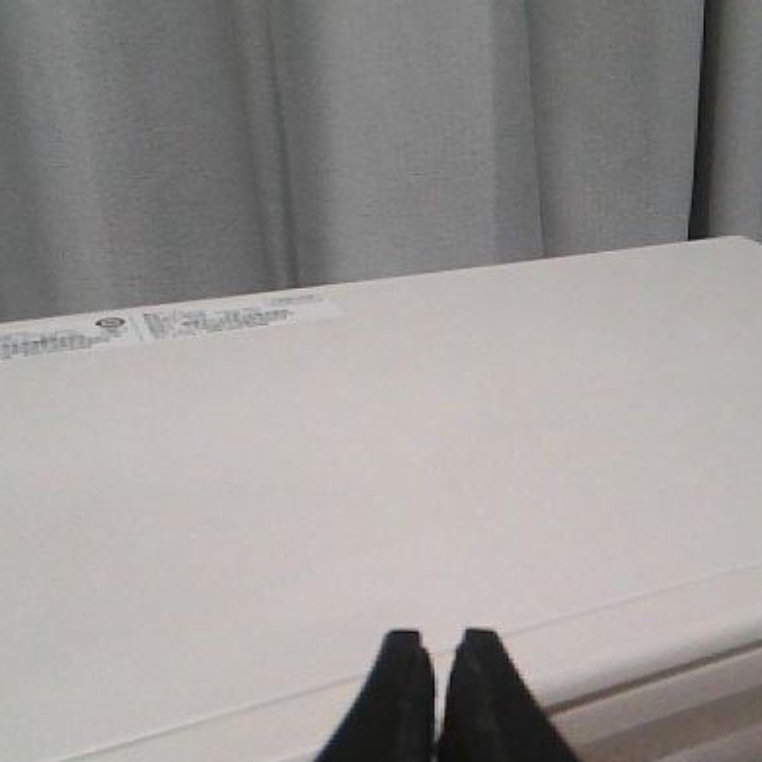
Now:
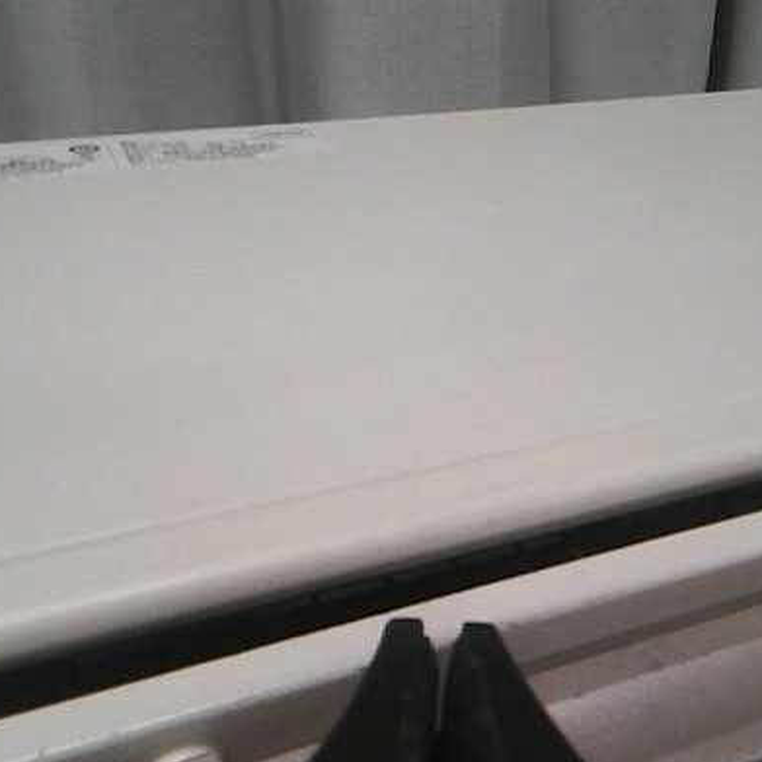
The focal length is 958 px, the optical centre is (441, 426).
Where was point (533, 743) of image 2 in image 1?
on the gripper
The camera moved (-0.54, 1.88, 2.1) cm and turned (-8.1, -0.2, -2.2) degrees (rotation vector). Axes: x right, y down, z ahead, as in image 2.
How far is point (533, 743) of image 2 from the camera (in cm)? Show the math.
In image 1: it moves with the camera, so can't triangulate
Estimated depth: about 8.5 cm
